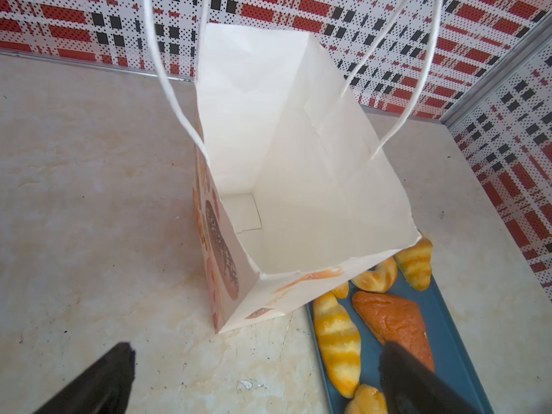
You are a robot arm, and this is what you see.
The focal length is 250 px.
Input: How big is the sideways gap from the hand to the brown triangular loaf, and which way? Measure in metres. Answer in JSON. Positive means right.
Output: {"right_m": 0.207}
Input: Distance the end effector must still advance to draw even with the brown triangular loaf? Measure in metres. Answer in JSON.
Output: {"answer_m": 0.204}
